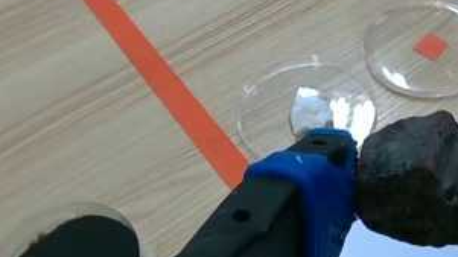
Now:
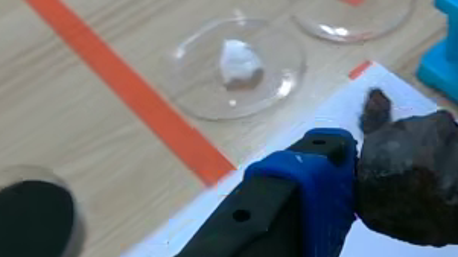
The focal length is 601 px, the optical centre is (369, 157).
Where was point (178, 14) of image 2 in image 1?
[252, 52]
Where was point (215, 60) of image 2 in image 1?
[286, 106]
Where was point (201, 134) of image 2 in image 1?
hidden
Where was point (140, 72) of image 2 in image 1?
[211, 110]
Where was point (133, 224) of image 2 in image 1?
out of view
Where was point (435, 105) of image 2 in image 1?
out of view
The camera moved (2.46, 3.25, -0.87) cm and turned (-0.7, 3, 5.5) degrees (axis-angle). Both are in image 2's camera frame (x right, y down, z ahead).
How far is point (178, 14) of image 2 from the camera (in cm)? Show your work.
Same point in image 1: (252, 52)
Lens distortion: small
Without the rotation = (252, 52) rotated by (0.7, -3, -5.5) degrees = (209, 57)
Shift in y = 57 - 14 = 43 px
Pixels from centre = 57 - 157 = -100 px
Depth = (focal length * move down - pixels from centre * move ahead) / shift = (601 * 3.25 - (-100) * (-0.87)) / 43 = (1953.25 - 87) / 43 = 1866.25 / 43 = 43.4 cm
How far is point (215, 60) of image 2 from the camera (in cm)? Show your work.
Same point in image 1: (286, 106)
Lens distortion: small
Without the rotation = (286, 106) rotated by (0.7, -3, -5.5) degrees = (249, 108)
Shift in y = 108 - 60 = 48 px
Pixels from centre = 108 - 157 = -49 px
Depth = (focal length * move down - pixels from centre * move ahead) / shift = (601 * 3.25 - (-49) * (-0.87)) / 48 = (1953.25 - 42.63) / 48 = 1910.62 / 48 = 39.8 cm
